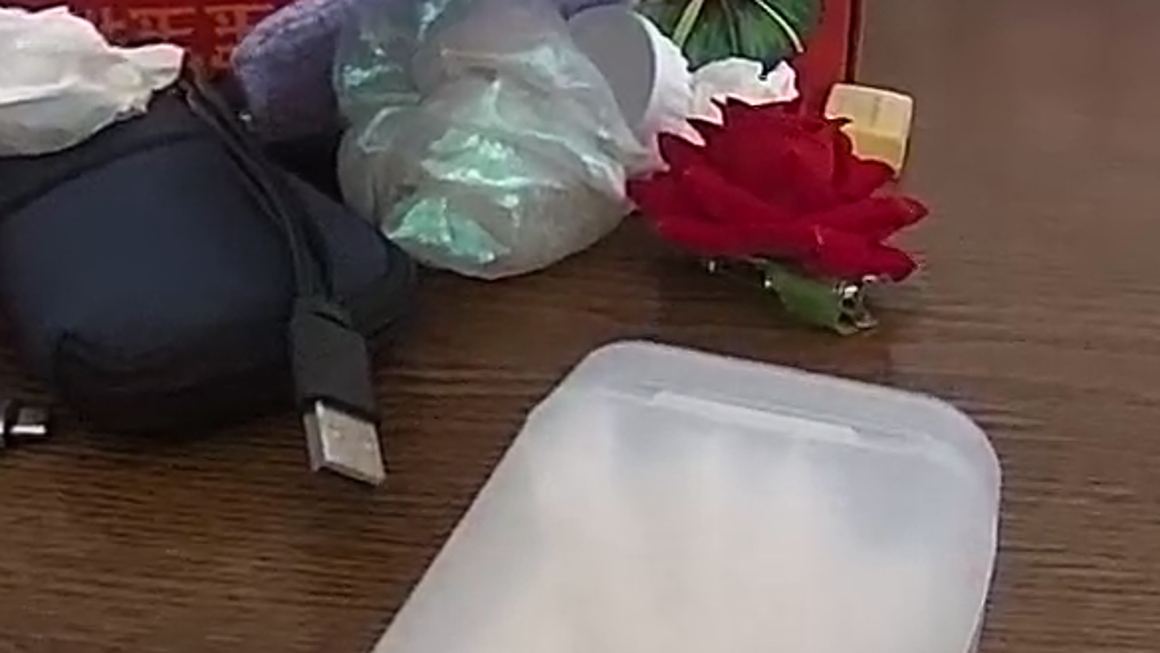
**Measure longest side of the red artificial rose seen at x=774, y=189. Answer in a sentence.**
The span of the red artificial rose seen at x=774, y=189 along its longest direction is 53 mm.

